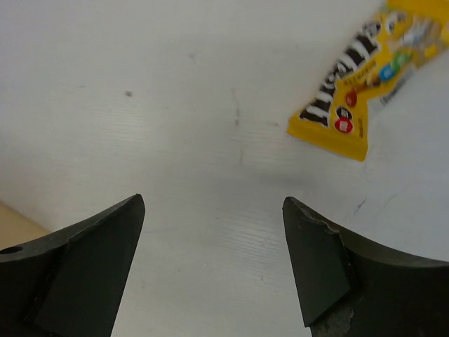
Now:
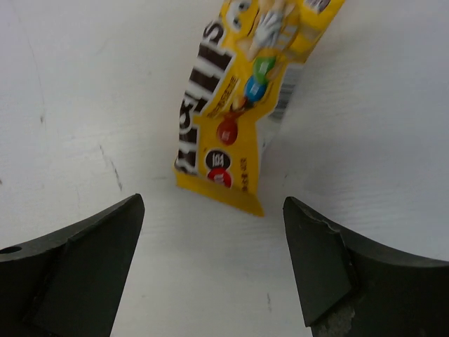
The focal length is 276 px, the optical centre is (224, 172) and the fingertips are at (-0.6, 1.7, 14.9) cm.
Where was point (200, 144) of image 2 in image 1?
[334, 100]
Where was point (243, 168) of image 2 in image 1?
[360, 124]
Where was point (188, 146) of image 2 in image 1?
[329, 97]
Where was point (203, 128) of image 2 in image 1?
[338, 90]
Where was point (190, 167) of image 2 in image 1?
[323, 112]
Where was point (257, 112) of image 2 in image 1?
[375, 92]
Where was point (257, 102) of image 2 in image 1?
[383, 83]
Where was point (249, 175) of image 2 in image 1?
[363, 129]
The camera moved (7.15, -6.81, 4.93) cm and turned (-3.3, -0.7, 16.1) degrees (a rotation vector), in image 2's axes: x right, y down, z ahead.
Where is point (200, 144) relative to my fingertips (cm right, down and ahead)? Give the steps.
Same point in image 1: (334, 100)
Lens distortion: small
With the camera's turn undone = (334, 100) rotated by (3.3, 0.7, -16.1) degrees = (313, 53)
Shift in x = 313 − 200 = 113 px
Pixels from centre = 313 − 224 = 89 px
Depth = (focal length × move right − pixels from centre × move ahead) / shift = (276 × 7.15 − 89 × 4.93) / 113 = (1973.4 − 438.77) / 113 = 1534.63 / 113 = 13.6 cm
Right of the camera = (x − centre x) × depth / focal length = (200 − 224) × 13.6 / 276 = -1.2 cm
Down from the camera = (y − centre y) × depth / focal length = (144 − 172) × 13.6 / 276 = -1.4 cm
From the fingertips = (right, down, depth) − fingertips = (-1.2, -1.4, 13.6) − (-0.6, 1.7, 14.9) = (-0.6, -3.1, -1.3) cm
Between the fingers? no
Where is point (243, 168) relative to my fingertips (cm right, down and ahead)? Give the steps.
Same point in image 1: (360, 124)
Lens distortion: small
With the camera's turn undone = (360, 124) rotated by (3.3, 0.7, -16.1) degrees = (345, 70)
Shift in x = 345 − 243 = 102 px
Pixels from centre = 345 − 224 = 121 px
Depth = (focal length × move right − pixels from centre × move ahead) / shift = (276 × 7.15 − 121 × 4.93) / 102 = (1973.4 − 596.53) / 102 = 1376.87 / 102 = 13.5 cm
Right of the camera = (x − centre x) × depth / focal length = (243 − 224) × 13.5 / 276 = 0.9 cm
Down from the camera = (y − centre y) × depth / focal length = (168 − 172) × 13.5 / 276 = -0.2 cm
From the fingertips = (right, down, depth) − fingertips = (0.9, -0.2, 13.5) − (-0.6, 1.7, 14.9) = (1.5, -1.9, -1.4) cm
Between the fingers? no
